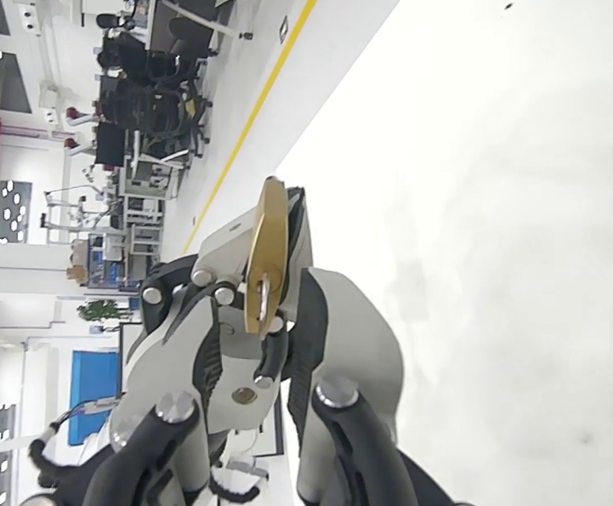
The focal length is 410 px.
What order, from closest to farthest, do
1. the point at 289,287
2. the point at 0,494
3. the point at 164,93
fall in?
1. the point at 289,287
2. the point at 164,93
3. the point at 0,494

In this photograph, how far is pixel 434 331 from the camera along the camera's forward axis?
1.029 feet

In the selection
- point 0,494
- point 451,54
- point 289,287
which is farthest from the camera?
point 0,494

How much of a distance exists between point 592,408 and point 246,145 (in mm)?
2932

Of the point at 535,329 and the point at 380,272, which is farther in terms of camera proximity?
the point at 380,272

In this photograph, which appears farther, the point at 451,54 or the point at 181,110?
the point at 181,110

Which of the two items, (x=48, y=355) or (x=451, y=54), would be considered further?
(x=48, y=355)

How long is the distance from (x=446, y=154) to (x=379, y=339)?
0.24m

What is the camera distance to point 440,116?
0.32 metres

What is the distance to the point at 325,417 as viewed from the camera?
0.266 feet

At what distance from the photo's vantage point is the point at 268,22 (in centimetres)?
263.6

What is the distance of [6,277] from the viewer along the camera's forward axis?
13.278 ft

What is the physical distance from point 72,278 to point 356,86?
4.87 m

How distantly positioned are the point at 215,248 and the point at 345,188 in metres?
0.28

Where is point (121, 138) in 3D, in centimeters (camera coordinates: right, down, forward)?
(-185.9, -120.7, 405.7)

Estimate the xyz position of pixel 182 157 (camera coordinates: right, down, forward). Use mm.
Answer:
(-1339, -1080, 4502)

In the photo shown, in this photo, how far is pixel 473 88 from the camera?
0.963 ft

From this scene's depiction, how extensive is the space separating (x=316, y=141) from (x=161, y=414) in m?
0.43

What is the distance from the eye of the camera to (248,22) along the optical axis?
298.0cm

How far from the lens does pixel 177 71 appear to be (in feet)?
13.14

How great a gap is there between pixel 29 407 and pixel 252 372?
635.3 cm

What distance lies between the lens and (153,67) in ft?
12.71

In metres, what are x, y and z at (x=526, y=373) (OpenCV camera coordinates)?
(0.127, 0.069, 0.249)
